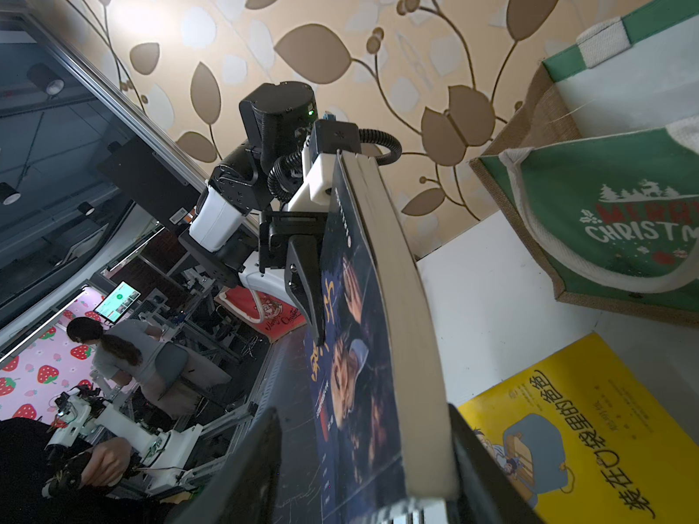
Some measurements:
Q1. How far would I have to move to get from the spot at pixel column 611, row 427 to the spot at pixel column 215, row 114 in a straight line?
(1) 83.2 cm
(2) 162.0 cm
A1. 1

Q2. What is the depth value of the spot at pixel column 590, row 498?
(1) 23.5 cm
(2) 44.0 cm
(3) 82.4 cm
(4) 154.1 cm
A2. 1

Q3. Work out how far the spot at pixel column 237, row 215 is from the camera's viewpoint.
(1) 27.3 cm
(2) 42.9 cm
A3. 2

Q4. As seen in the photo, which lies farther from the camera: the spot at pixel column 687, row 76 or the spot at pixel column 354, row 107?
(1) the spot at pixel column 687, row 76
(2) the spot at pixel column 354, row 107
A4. 2

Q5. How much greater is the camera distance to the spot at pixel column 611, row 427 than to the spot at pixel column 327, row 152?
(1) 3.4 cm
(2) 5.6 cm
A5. 2

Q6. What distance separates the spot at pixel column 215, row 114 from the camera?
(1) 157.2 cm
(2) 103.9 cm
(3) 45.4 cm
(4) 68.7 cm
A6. 4

